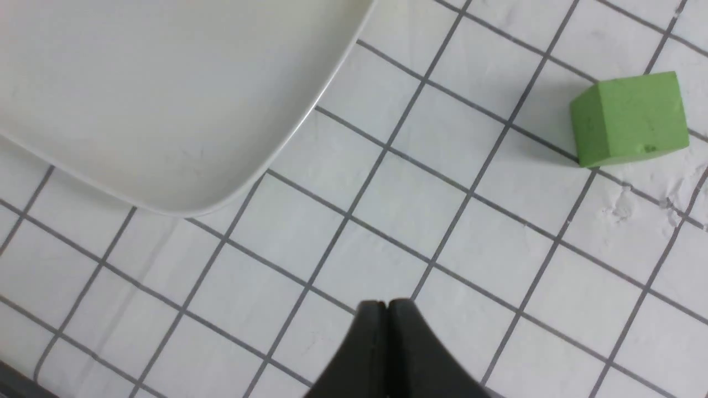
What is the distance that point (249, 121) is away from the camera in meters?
0.253

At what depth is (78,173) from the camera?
0.239 m

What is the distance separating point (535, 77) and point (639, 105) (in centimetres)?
5.6

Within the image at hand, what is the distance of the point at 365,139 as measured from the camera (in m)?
0.258

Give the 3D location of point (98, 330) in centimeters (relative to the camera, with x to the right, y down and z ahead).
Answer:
(-13.3, 6.1, 25.2)

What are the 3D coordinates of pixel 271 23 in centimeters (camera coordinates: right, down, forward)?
(-4.8, -9.5, 25.9)

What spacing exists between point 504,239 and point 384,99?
0.094 meters

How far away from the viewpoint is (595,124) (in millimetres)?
229

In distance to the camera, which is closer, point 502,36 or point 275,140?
point 275,140

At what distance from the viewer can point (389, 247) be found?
0.828ft

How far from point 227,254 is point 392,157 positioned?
0.097m

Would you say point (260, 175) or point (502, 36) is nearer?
point (260, 175)

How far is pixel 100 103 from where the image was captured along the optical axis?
0.256 metres

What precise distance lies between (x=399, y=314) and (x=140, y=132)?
0.655ft

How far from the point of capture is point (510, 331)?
0.811ft

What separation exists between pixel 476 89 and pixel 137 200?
6.89 inches

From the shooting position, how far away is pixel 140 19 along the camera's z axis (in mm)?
260

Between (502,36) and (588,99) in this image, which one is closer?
(588,99)

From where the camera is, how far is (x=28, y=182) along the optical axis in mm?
261

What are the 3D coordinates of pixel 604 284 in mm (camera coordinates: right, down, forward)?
(118, 38, 248)

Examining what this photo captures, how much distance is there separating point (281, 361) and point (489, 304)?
0.349ft
